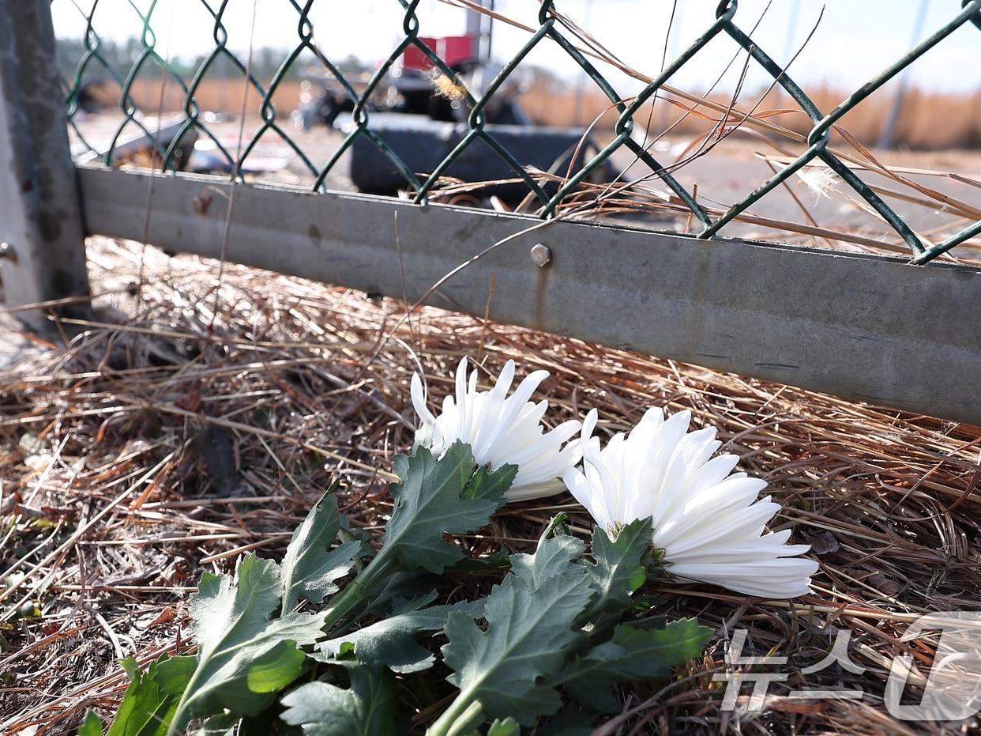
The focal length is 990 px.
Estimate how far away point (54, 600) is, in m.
0.47
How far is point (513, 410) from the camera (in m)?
0.41
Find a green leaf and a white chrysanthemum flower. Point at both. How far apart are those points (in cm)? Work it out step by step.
Green leaf: pixel (517, 635), depth ≈ 32.5 cm
White chrysanthemum flower: pixel (691, 506), depth ≈ 36.4 cm
Offset in the image plane ≈ 7.5 cm
Depth offset = 36.4 − 32.5 = 3.9 cm
Straight-line distance = √(offset in the image plane² + depth offset²) = √(7.5² + 3.9²) = 8.5 cm
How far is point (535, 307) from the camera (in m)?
0.55
